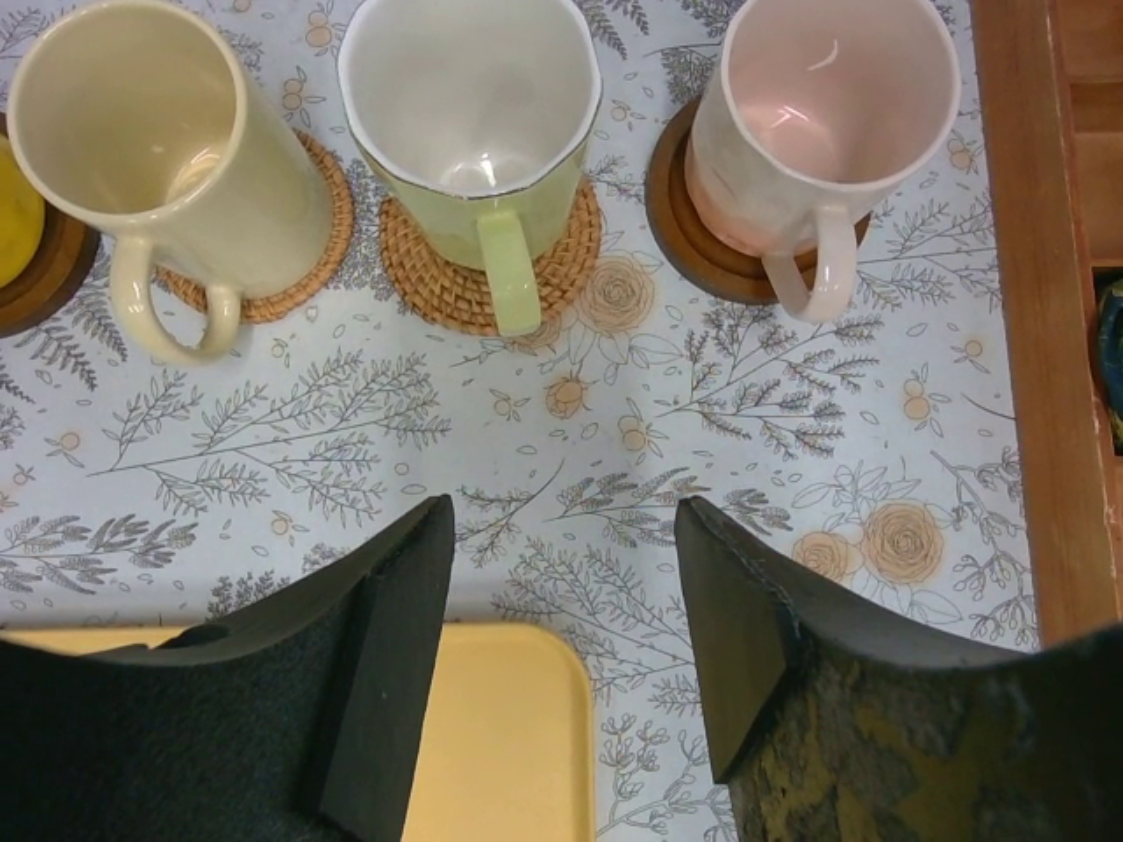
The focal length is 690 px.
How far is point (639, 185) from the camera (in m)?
0.339
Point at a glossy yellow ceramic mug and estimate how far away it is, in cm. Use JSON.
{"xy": [469, 95], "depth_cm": 28.5}
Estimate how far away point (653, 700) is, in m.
0.314
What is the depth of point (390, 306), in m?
0.329
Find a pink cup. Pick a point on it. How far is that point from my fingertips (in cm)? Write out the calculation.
Where the fingertips would meet: pixel (564, 515), depth ≈ 14.9 cm
Pink cup: pixel (832, 95), depth ≈ 30.1 cm
Ahead = object depth − fingertip depth = 30.1 − 14.9 = 15.2 cm
Right of the fingertips ≈ 11.8 cm
Down from the fingertips ≈ -16.6 cm
Distance = √(ahead² + right² + down²) = √(15.2² + 11.8² + (-16.6)²) = 25.4 cm
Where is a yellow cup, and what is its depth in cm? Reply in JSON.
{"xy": [21, 206], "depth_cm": 29.9}
